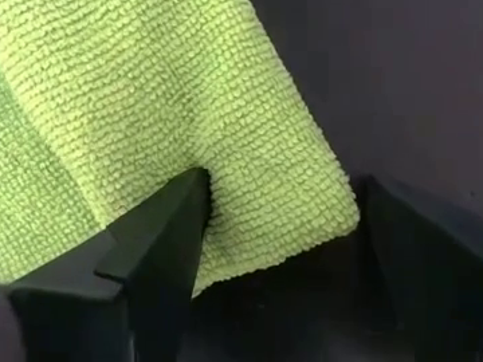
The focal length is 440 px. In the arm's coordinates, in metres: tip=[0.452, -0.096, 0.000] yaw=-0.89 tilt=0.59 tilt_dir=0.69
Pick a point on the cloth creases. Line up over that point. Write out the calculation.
Cloth creases: at (193, 132)
Spot straight below the gripper: (286, 200)
Offset right in the image ≈ -0.021 m
Offset up in the image ≈ 0.015 m
Image right, in the arm's axes = (cos(yaw), sin(yaw)) = (cos(-0.89), sin(-0.89)) = (0.629, -0.777)
Image up, in the arm's axes = (-sin(yaw), cos(yaw)) = (0.777, 0.629)
Move = offset right × image right + offset up × image up = -0.021 × (0.629, -0.777) + 0.015 × (0.777, 0.629) = (-0.002, 0.026) m
Target = tip + move = (0.452, -0.096) + (-0.002, 0.026) = (0.450, -0.070) m
Length of the move = √((-0.002)² + 0.026²) = 0.026 m
Lined up to begin with (within 0.02 m)? 0.026 ≥ 0.02, so no
